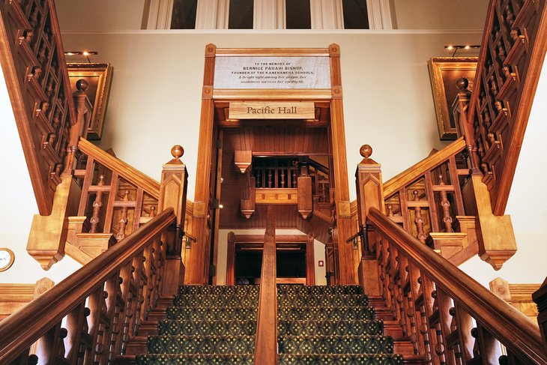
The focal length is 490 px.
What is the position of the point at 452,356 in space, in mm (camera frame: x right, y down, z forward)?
(931, 901, 2551)

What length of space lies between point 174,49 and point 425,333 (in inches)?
206

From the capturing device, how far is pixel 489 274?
477 centimetres

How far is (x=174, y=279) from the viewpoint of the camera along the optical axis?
158 inches

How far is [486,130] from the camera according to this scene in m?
4.69

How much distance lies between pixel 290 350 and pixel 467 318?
1.06 meters

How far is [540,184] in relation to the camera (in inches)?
176

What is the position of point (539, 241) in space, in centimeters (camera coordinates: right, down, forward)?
(268, 60, 496)

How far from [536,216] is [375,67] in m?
2.87

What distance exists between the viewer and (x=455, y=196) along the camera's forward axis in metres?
4.80

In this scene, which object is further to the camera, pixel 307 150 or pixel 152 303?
pixel 307 150

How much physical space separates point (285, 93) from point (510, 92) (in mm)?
2907

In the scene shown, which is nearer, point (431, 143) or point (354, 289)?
point (354, 289)

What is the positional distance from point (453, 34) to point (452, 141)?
1.77 meters

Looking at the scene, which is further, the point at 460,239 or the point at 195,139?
the point at 195,139

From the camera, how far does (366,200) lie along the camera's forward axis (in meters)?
4.37

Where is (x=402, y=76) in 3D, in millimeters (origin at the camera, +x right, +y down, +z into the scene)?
(1714, -1410, 6562)

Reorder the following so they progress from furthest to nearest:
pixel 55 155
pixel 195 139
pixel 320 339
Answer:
pixel 195 139 → pixel 55 155 → pixel 320 339

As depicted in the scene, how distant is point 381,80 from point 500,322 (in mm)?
4942

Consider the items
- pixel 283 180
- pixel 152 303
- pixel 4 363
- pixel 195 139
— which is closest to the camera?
pixel 4 363

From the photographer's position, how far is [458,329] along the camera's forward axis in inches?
96.1

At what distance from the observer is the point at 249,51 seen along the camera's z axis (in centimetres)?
661

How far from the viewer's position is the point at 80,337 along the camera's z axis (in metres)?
2.39
